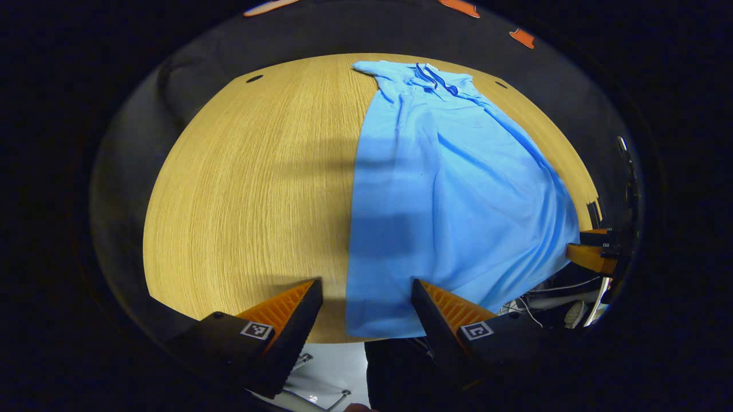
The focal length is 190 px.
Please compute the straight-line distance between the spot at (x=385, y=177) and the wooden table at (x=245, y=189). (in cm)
~16.0 cm
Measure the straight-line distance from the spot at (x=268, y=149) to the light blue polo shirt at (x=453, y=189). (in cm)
~23.1 cm
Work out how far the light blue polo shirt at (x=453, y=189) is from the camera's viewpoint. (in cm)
~17.8 cm
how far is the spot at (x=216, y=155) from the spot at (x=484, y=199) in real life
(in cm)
~37.1 cm
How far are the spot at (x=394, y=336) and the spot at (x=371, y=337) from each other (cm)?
~2.1 cm
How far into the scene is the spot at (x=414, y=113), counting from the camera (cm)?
~22.5 cm
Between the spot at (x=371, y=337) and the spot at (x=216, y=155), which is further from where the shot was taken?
the spot at (x=216, y=155)
